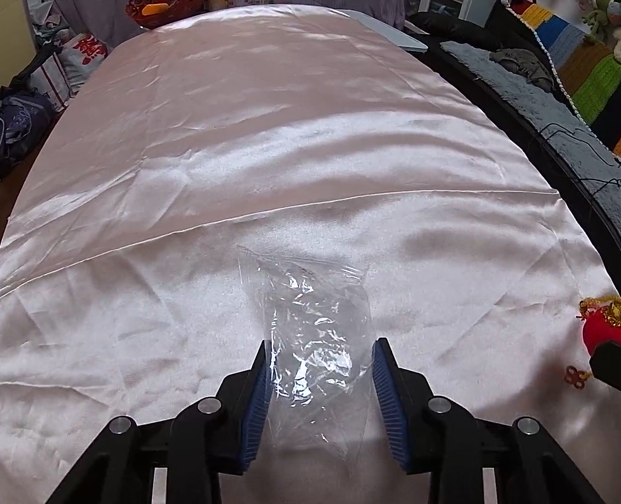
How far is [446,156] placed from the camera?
0.739 ft

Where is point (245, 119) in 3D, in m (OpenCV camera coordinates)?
(-0.057, -0.116, 0.246)

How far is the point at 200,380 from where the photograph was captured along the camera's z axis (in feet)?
0.43

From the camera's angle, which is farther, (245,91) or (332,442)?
(245,91)

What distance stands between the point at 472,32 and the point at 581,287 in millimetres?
1553

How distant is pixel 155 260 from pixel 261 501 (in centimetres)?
13.9

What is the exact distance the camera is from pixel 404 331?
148 mm

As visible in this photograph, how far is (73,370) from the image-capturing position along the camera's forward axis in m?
0.12

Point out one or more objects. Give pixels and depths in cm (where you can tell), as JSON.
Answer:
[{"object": "pink satin tablecloth", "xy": [275, 151], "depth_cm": 21.8}, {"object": "clear plastic bag", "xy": [320, 344]}]

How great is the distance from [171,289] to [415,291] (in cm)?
13.4

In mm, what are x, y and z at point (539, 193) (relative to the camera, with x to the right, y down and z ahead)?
(204, -56, 215)

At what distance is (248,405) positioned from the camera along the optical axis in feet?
0.26

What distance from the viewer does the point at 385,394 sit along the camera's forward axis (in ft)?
0.30

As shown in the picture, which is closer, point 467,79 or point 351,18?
point 351,18

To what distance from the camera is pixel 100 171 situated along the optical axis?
0.21 metres

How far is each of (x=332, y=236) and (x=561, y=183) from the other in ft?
2.90

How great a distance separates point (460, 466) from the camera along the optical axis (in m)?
0.05

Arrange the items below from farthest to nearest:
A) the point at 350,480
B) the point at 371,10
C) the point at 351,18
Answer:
the point at 371,10, the point at 351,18, the point at 350,480
